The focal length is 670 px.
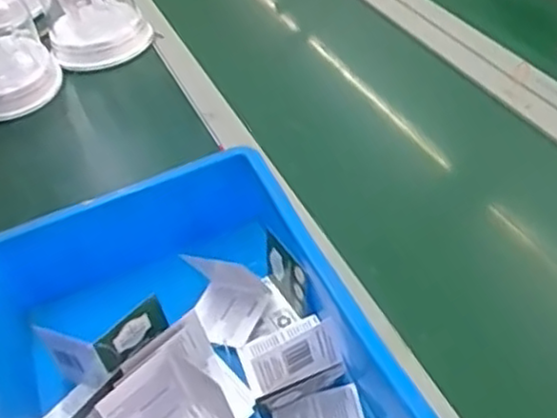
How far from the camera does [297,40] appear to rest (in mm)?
2227

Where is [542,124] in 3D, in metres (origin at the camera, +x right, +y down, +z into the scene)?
(0.318, -0.102, 0.779)

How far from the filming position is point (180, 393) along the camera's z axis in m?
0.553

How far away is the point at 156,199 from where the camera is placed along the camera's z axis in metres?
0.666

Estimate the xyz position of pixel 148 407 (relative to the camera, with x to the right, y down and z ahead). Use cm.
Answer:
(-9.8, 15.0, 53.6)

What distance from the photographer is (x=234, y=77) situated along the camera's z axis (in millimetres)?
2365

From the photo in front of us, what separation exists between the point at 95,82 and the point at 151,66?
0.087 meters

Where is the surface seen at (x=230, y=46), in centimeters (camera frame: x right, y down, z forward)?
(-16.2, -56.8, 232.8)

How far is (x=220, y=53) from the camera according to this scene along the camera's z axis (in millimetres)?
2367

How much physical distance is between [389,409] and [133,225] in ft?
0.981

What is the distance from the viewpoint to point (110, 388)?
0.513 metres

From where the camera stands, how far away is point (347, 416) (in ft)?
1.774

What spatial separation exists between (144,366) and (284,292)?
6.32 inches

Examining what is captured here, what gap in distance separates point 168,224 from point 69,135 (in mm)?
378

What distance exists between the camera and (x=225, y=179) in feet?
2.205

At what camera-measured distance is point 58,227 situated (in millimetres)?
647

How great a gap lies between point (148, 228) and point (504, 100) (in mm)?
464
